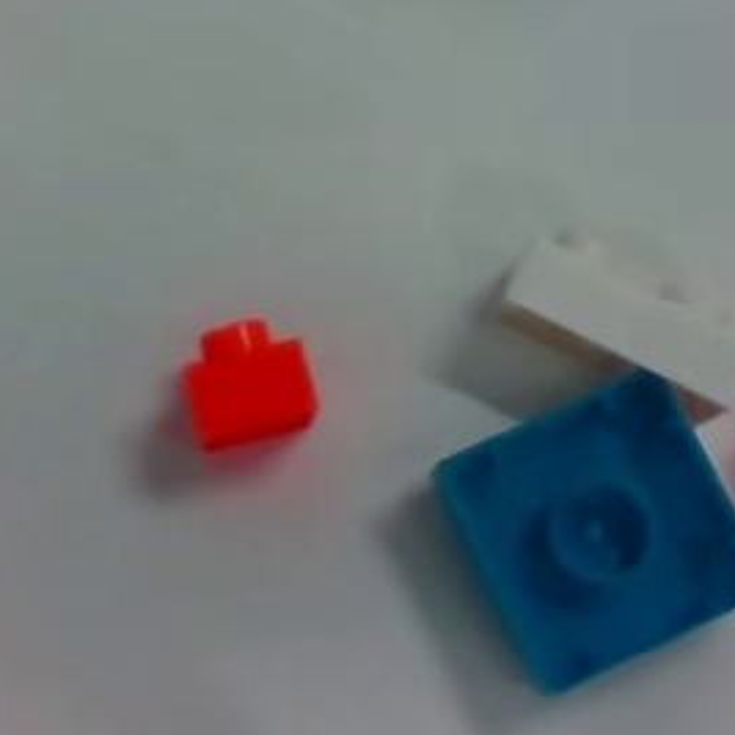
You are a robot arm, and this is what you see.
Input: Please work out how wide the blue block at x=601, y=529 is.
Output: 3.2 cm wide.
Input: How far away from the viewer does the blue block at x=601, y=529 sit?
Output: I'd estimate 21.2 cm.
